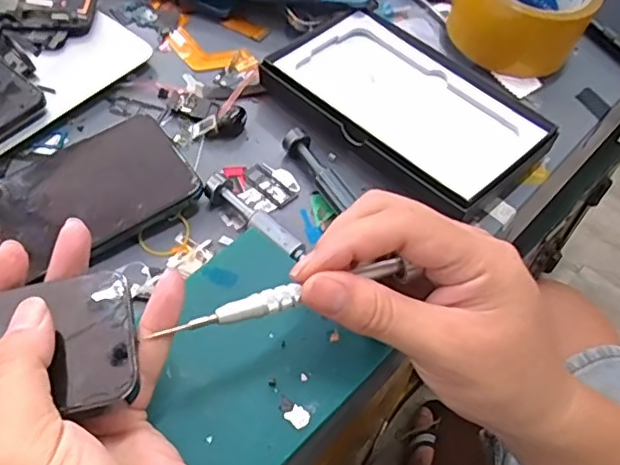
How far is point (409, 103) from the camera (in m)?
0.369
